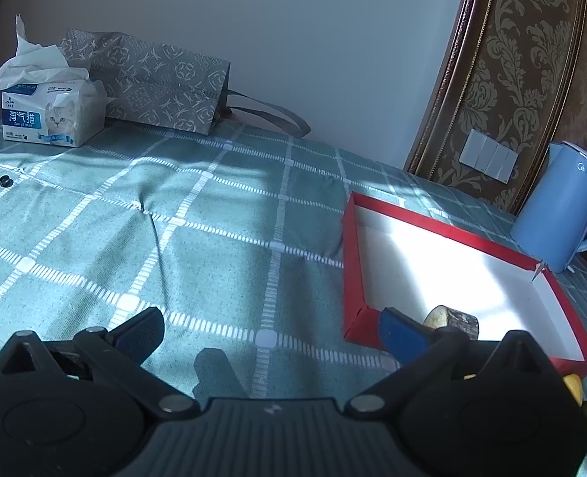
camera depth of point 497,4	49.3 centimetres
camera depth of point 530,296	34.5 centimetres
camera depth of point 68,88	28.8 centimetres
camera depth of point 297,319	21.8 centimetres
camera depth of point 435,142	67.3 centimetres
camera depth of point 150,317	11.5 centimetres
